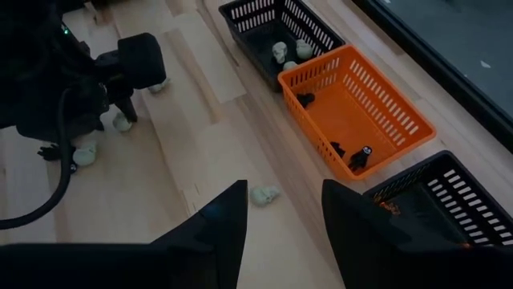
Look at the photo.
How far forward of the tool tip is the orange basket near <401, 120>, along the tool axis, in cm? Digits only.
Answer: 20.5
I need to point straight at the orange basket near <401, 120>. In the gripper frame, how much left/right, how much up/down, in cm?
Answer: right 15.9; down 2.4
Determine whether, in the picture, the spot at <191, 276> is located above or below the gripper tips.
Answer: below
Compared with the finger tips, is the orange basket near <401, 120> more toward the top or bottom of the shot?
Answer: top
